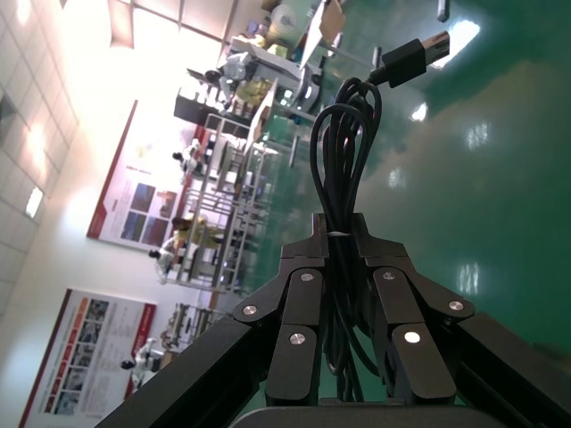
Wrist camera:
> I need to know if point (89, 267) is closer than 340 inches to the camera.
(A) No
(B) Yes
(B)
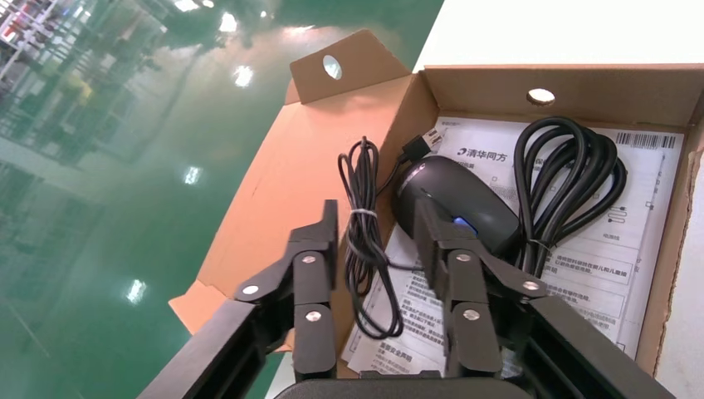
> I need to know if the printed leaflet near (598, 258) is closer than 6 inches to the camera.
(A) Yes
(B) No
(B)
